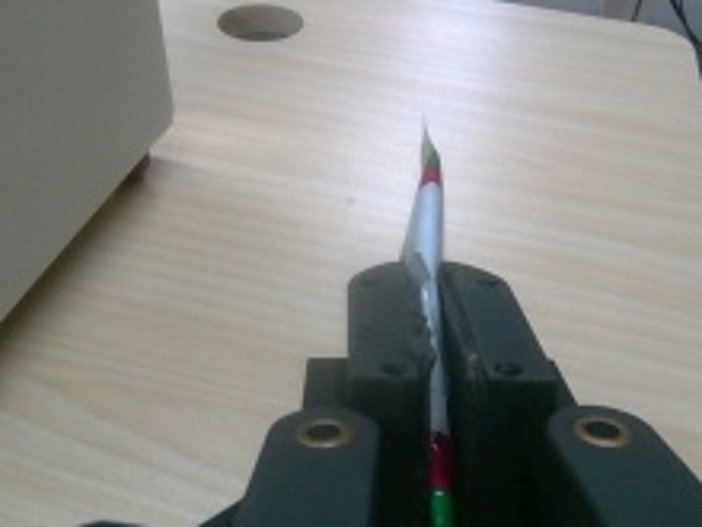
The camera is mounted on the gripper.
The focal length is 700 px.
Input: Say which is more distant from the camera: the spot at column 7, row 180 or the spot at column 534, row 263.
Output: The spot at column 534, row 263, by depth.
Input: does the spot at column 550, row 202 sit closer to the lens than the spot at column 553, row 413 does
Reply YES or NO.
Output: NO
Input: Distance between the spot at column 623, row 97 and the spot at column 470, row 196 please
Output: They're about 126 millimetres apart.
Input: Estimate the true distance between the spot at column 553, row 413 and the spot at column 7, row 180.
Output: I get 174 millimetres.
